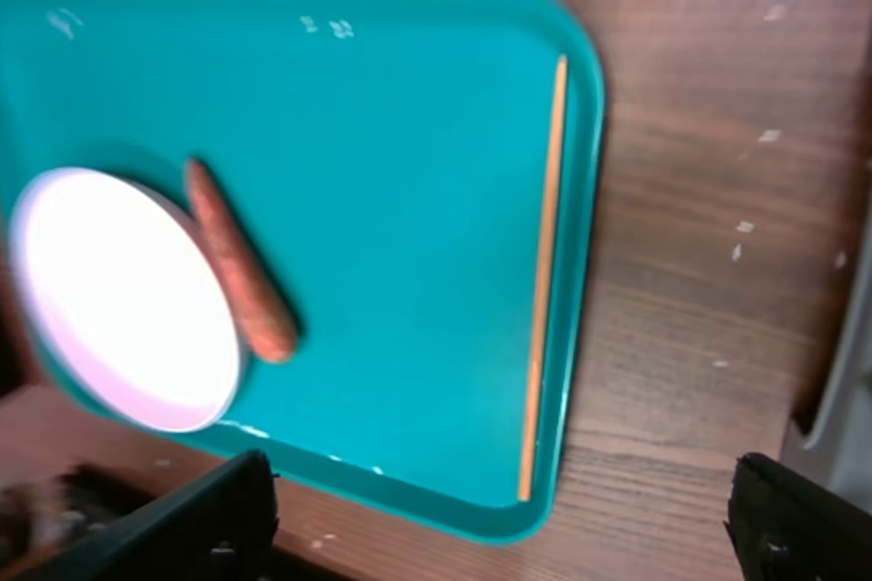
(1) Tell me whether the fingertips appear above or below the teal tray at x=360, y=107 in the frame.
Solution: Below.
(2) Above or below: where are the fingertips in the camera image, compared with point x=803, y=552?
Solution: Above.
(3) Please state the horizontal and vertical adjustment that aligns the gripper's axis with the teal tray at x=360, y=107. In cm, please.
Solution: 7.2 centimeters to the left, then 4.5 centimeters up.
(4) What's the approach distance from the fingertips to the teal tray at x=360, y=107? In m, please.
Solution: 0.207 meters.
